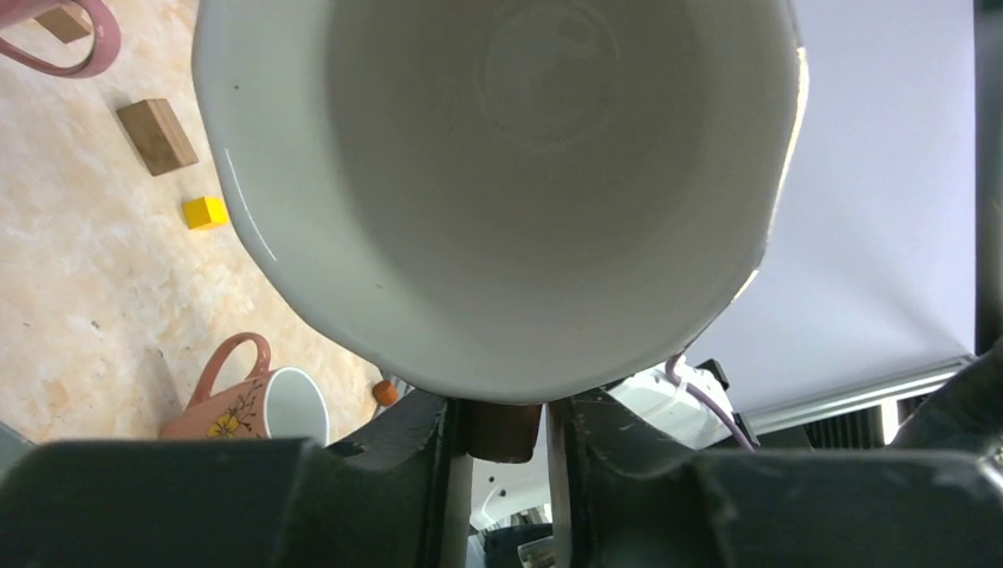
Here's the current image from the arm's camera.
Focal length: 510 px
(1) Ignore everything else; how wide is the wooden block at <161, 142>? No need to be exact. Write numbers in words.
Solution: four centimetres
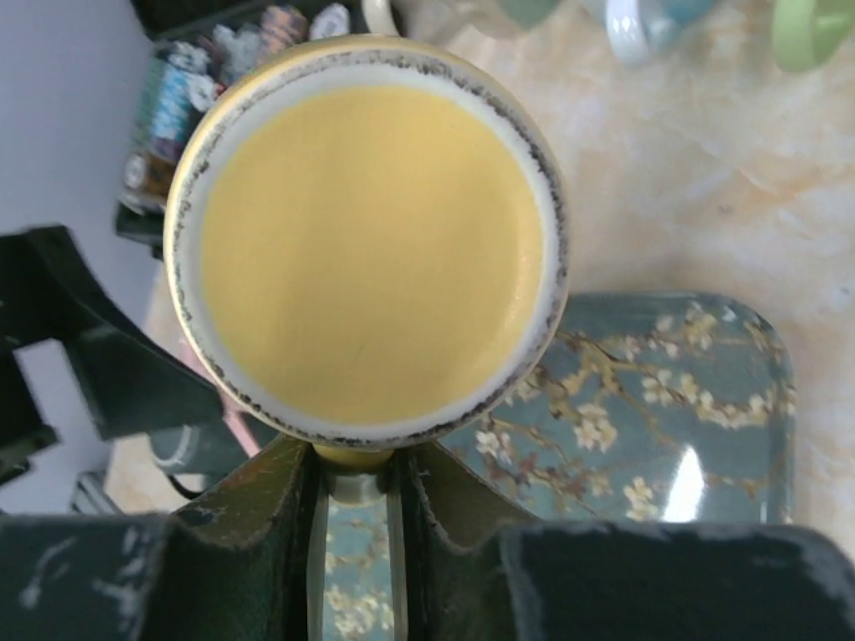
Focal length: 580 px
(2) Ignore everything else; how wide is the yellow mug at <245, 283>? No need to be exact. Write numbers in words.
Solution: five centimetres
